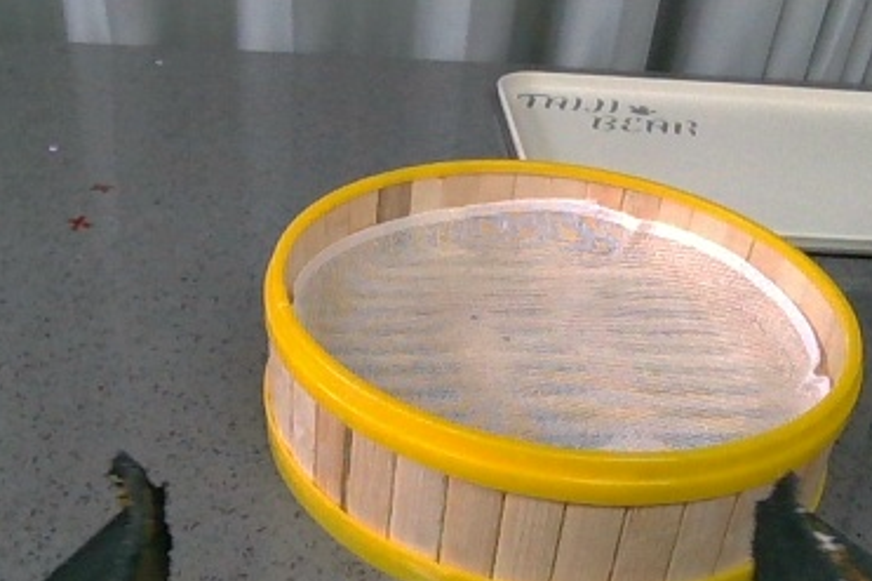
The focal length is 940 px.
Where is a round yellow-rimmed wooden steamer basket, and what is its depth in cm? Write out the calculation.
Pixel: (506, 528)
Endpoints: (271, 350), (838, 437)
Size in pixels = sqrt((838 - 271)^2 + (437 - 350)^2) = 574 px
Real size ≈ 18.4 cm
Distance from the camera = focal length * real size / size in pixels = 940 * 18.4 / 574 = 30.1 cm
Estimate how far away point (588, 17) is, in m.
0.775
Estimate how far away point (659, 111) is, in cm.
72.0
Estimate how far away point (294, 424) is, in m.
0.326
